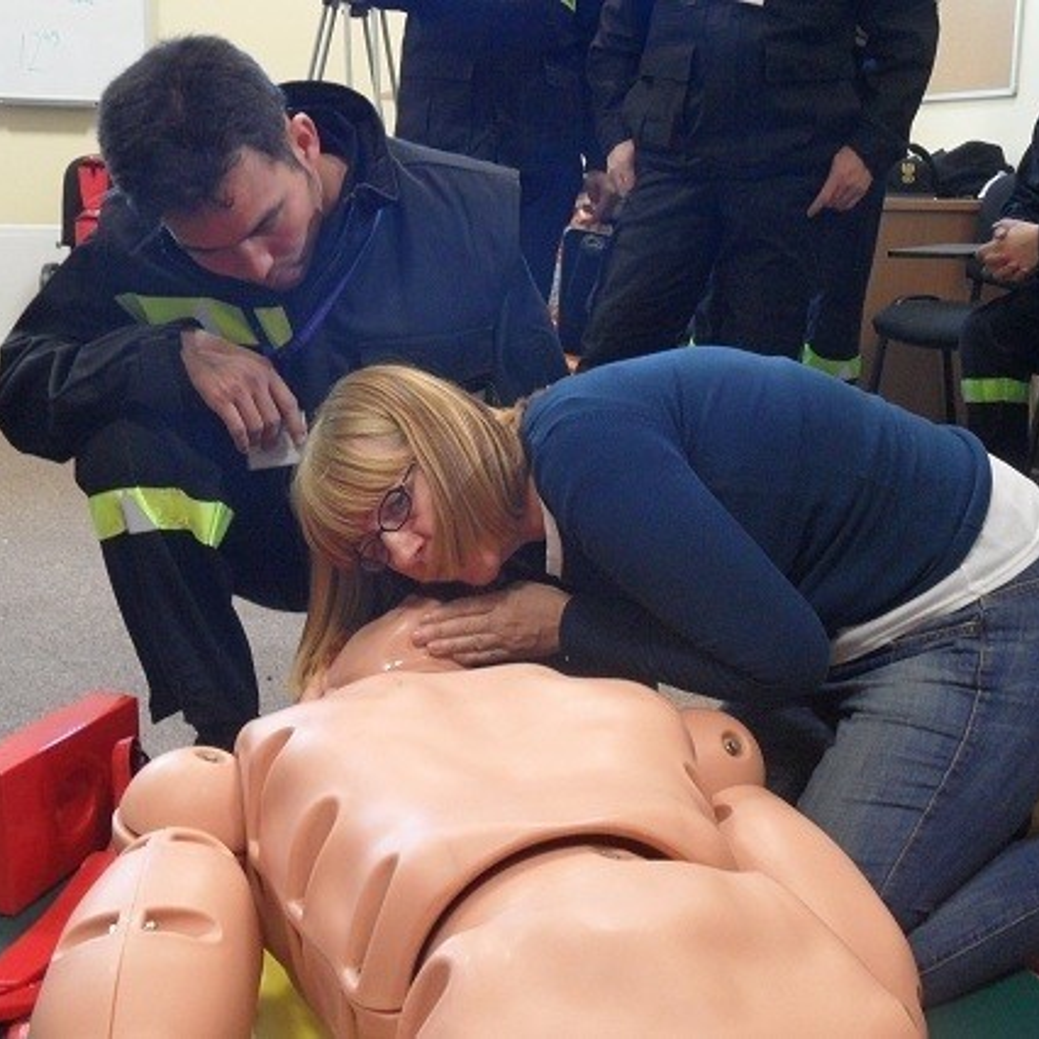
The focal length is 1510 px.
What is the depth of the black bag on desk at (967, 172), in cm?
439.1
